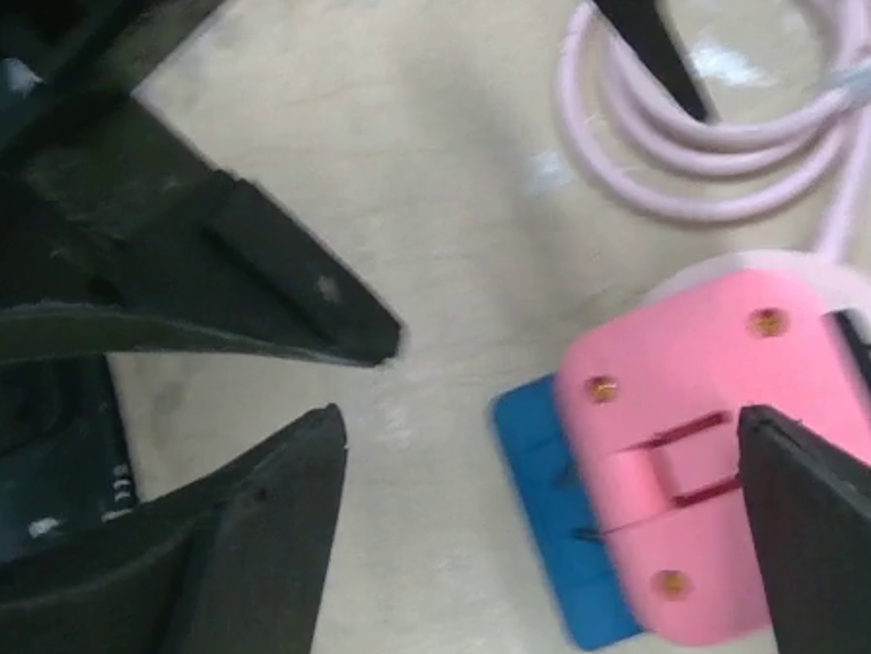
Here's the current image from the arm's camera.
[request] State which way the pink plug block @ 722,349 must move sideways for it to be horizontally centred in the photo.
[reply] Left
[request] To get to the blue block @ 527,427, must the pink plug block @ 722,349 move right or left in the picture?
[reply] Left
